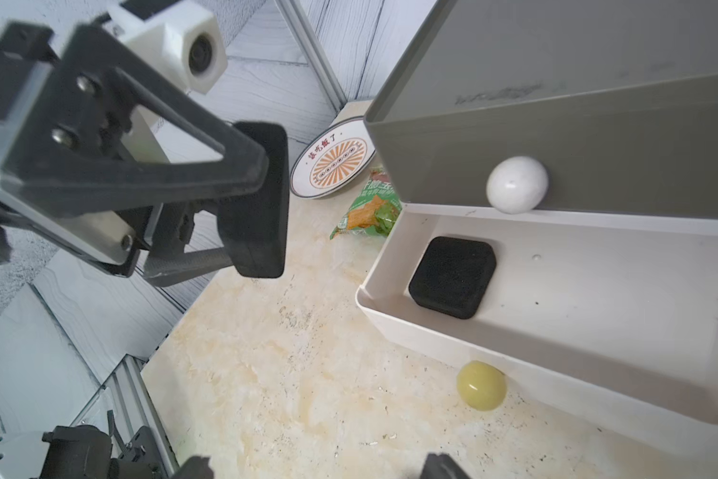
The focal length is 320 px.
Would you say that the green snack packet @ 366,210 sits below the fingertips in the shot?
no
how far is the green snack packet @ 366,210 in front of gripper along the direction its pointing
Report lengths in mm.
362
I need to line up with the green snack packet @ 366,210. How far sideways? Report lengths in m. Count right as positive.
0.061
